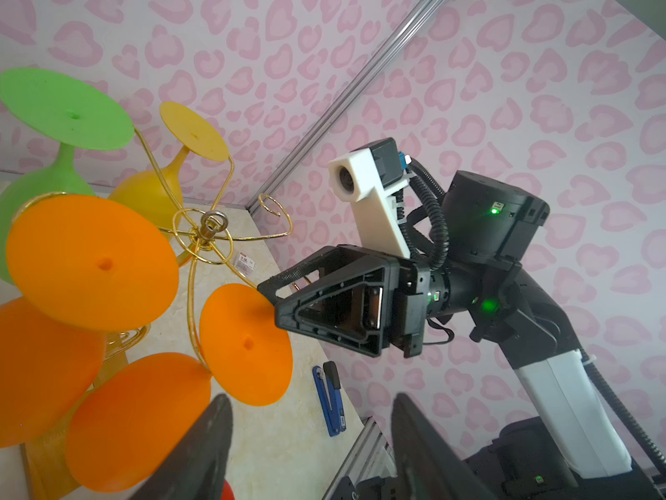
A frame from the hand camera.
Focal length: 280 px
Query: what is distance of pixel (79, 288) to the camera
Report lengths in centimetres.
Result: Approximately 12.0 cm.
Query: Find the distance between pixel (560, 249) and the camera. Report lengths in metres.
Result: Its depth is about 0.649 m.
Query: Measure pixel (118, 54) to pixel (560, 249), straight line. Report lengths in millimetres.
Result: I get 910 mm.
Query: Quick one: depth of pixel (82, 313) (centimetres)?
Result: 11.5 cm.
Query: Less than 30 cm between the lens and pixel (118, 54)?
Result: no
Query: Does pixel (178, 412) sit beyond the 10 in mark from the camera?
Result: no
